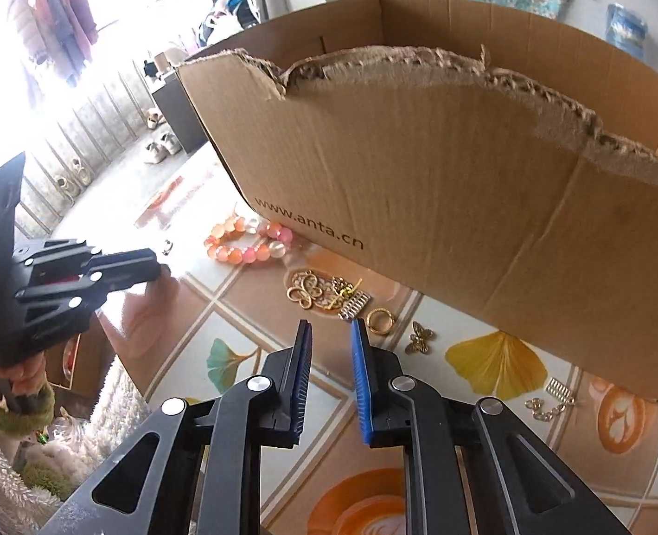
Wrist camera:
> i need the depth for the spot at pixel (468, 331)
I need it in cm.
13.0 cm
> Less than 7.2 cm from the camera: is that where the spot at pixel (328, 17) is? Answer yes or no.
no
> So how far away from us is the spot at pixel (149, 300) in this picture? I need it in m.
0.189 m
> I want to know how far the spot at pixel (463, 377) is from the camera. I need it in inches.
4.7 in
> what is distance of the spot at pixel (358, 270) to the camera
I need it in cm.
16.2 cm
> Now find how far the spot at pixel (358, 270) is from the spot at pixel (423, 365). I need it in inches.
2.5 in
